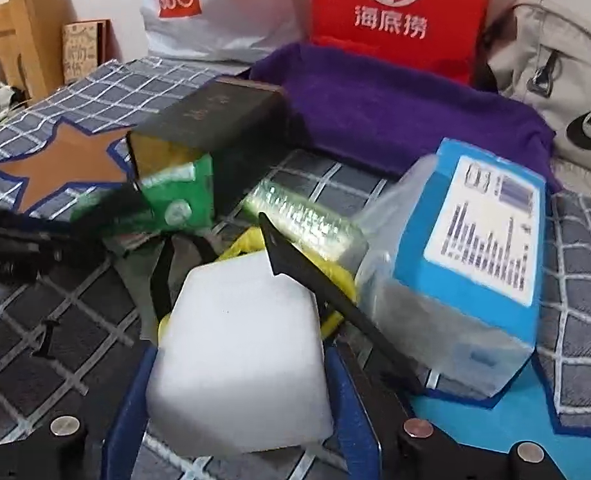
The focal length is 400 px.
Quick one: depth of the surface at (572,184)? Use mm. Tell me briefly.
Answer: Around 367 mm.
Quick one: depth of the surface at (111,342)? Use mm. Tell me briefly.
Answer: Around 205 mm.
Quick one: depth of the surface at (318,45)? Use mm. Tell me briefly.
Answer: Around 487 mm.
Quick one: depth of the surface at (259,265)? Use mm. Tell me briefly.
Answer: Around 141 mm.
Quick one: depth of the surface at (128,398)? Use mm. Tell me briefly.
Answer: Around 82 mm.
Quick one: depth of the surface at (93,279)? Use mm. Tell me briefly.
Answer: Around 234 mm.
